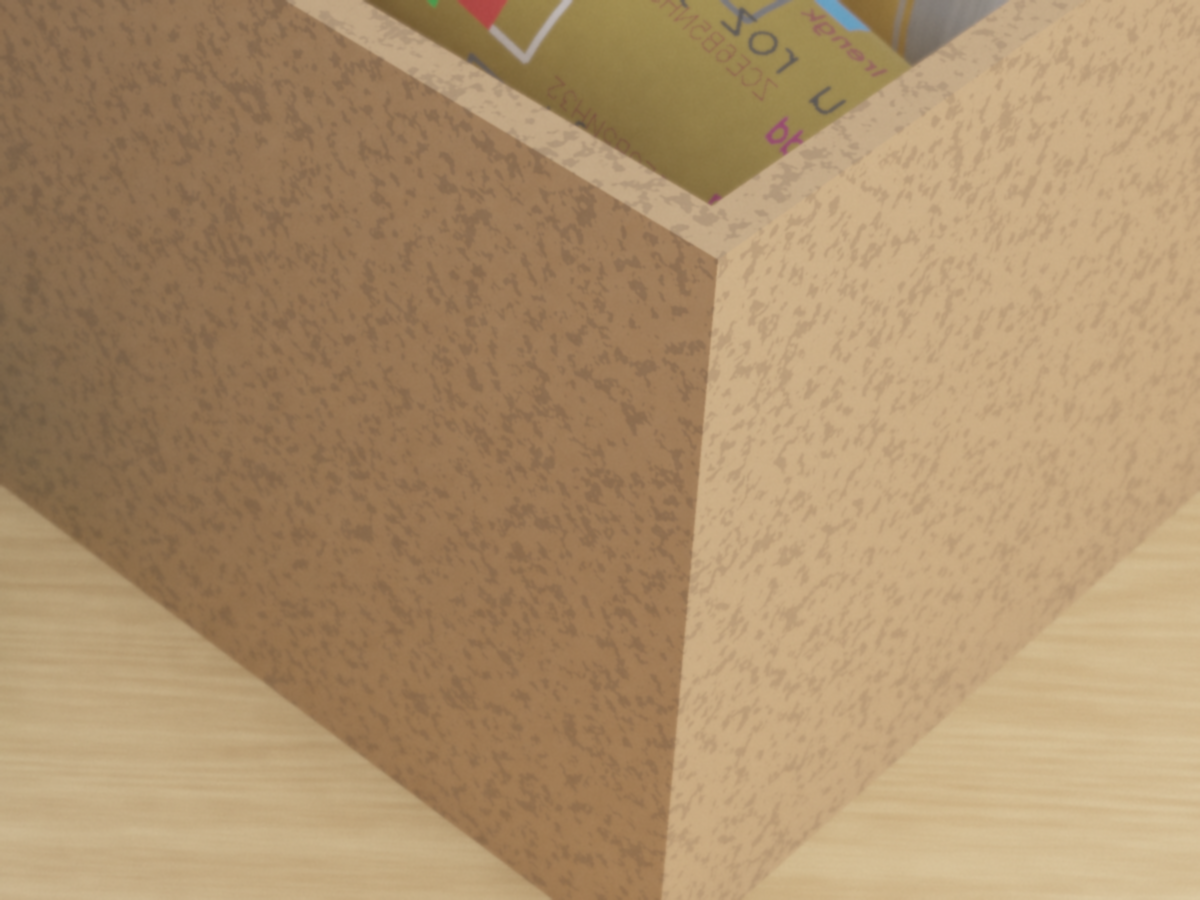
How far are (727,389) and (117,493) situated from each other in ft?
0.608

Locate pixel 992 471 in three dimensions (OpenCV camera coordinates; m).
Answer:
(0.072, 0.004, 0.560)

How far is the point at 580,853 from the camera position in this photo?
55.3 cm

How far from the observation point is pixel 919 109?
468mm

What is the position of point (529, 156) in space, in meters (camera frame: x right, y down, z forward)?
(-0.011, -0.044, 0.459)

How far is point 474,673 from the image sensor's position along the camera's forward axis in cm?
54.7

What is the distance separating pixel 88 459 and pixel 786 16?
16.4cm

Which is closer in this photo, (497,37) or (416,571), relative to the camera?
(416,571)

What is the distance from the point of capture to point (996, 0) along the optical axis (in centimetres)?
63.1

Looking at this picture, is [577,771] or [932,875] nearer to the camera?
[577,771]

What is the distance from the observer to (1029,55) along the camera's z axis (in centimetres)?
48.5

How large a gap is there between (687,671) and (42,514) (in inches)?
7.38

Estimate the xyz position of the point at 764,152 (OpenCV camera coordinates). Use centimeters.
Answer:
(3.0, -5.4, 55.8)

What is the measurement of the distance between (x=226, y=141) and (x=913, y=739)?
18.5 cm

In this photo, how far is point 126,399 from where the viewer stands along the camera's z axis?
1.919 ft

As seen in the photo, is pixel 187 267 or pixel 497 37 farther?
pixel 497 37

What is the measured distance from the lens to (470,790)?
57.0 centimetres

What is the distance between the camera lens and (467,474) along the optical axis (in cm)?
51.5

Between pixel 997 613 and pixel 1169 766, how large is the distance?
4.5cm

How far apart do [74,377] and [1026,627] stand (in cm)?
19.5

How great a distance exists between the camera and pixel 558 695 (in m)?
0.531
